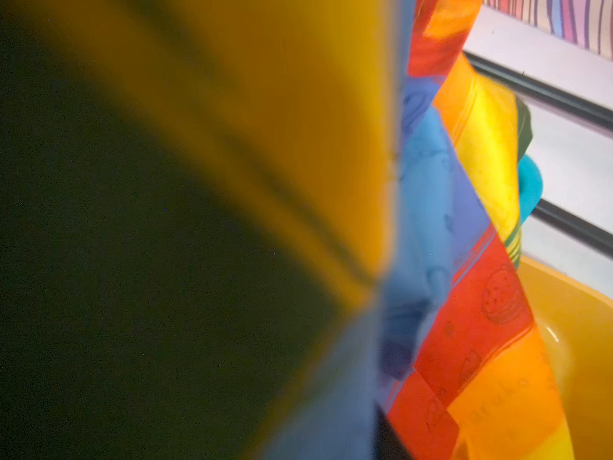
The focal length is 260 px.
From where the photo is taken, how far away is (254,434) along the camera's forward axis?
0.216 ft

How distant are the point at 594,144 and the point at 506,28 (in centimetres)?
23.1

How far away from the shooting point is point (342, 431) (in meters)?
0.075

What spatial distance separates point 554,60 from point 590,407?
443mm

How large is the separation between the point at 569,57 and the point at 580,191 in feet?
0.747

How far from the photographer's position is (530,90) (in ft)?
1.173

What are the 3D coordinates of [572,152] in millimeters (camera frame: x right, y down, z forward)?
(343, -93, 343)

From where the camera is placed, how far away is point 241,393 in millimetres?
67

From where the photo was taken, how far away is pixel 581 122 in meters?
0.353

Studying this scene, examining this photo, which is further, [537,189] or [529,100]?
[529,100]

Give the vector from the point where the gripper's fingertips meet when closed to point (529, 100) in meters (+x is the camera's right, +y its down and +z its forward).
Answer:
(0.312, -0.218, 0.272)

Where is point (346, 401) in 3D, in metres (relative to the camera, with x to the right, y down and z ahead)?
(0.012, 0.048, 0.078)

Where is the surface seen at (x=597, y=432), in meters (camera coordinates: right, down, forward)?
(0.230, 0.149, 0.212)

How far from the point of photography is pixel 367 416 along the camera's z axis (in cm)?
7.0

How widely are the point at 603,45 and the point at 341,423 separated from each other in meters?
0.666

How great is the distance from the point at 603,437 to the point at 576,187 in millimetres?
252

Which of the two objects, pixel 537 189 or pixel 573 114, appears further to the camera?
pixel 573 114

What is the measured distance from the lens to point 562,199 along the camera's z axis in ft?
1.055

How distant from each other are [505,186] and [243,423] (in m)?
0.151

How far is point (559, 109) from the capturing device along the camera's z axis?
0.354 metres

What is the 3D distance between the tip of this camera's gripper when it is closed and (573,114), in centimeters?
47.4

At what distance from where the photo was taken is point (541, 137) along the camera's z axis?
35.4 cm
